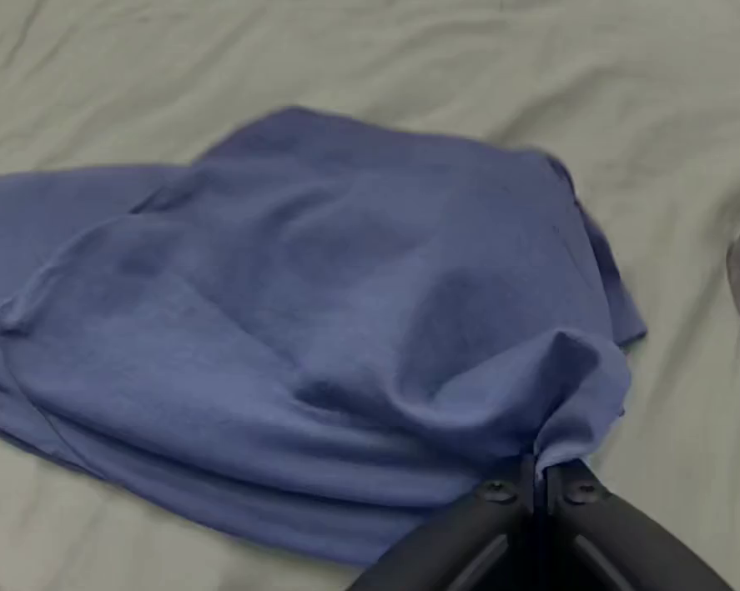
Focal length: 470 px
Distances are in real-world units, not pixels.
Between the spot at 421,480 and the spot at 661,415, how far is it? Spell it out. nine centimetres
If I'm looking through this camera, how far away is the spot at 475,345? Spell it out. fourteen centimetres
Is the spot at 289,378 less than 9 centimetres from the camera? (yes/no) no
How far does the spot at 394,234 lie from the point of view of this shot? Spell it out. seventeen centimetres
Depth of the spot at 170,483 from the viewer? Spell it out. sixteen centimetres
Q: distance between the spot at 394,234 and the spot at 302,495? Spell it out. nine centimetres
